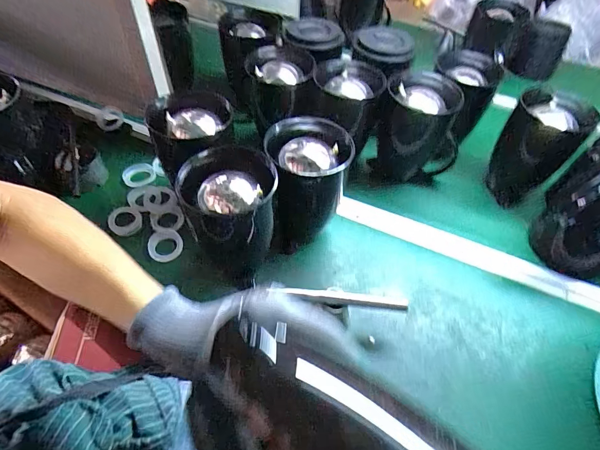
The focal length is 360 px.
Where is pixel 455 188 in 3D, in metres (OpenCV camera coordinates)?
(0.322, -0.075, 0.755)

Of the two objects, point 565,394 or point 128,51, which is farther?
point 128,51

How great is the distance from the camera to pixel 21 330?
0.785 m

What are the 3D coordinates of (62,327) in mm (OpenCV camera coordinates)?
(-379, 165, 582)

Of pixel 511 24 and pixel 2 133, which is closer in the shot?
pixel 2 133

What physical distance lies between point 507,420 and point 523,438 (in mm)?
25

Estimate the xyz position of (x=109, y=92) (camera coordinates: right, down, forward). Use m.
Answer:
(-0.412, -0.288, 0.789)

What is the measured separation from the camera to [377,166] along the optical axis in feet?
2.537

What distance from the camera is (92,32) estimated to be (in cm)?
71.3

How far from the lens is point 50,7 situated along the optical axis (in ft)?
2.455

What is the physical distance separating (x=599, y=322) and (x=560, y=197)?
0.210 meters

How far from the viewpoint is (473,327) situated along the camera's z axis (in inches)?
22.25

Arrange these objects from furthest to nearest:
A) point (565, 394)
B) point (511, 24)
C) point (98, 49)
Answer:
1. point (511, 24)
2. point (98, 49)
3. point (565, 394)

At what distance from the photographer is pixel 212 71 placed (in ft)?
2.748

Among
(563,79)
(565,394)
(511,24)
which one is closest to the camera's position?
(565,394)

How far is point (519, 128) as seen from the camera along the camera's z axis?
0.690 m

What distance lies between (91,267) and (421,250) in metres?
0.531

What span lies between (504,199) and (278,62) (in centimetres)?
52.4

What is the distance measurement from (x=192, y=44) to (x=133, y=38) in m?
0.240

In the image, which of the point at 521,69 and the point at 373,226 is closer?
the point at 373,226

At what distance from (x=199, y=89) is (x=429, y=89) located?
1.753ft

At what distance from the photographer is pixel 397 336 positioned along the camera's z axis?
0.539 metres

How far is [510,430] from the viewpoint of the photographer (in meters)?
0.484
